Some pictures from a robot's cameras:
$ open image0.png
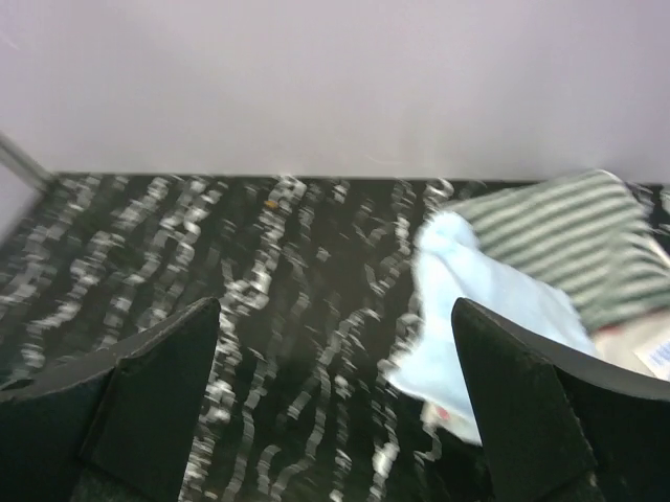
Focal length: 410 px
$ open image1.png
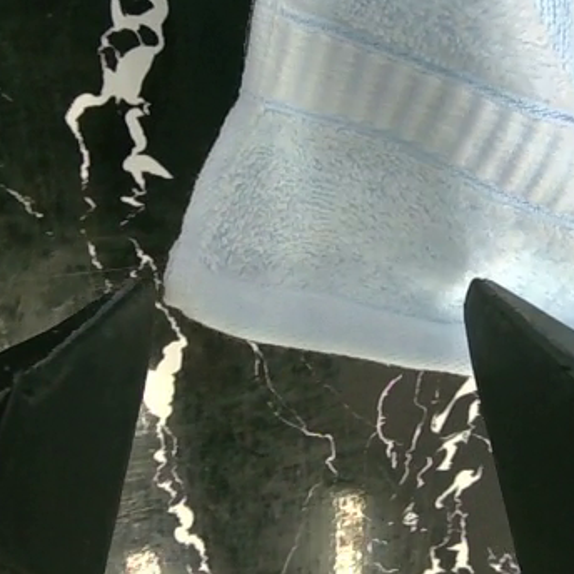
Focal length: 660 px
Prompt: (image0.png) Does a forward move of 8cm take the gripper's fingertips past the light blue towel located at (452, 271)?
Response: No.

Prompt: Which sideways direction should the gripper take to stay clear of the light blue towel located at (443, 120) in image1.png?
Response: left

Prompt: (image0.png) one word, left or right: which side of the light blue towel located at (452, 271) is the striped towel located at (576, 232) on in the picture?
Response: right

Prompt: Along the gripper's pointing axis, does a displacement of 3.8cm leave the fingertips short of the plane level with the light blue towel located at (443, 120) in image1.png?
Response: No.

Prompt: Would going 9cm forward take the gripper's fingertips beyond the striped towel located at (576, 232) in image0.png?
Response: No.

